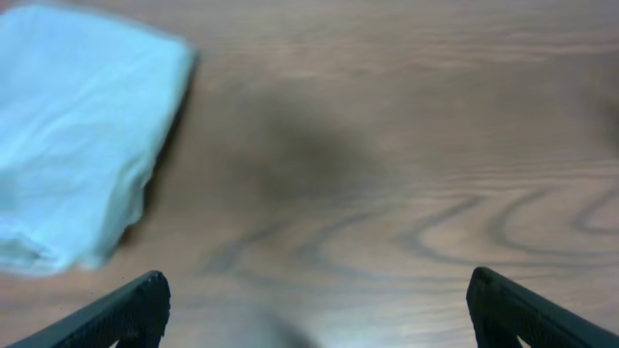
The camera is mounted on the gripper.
Is 20 inches more than the distance from the fingertips to the white cloth near <95, 71>? Yes or no? Yes
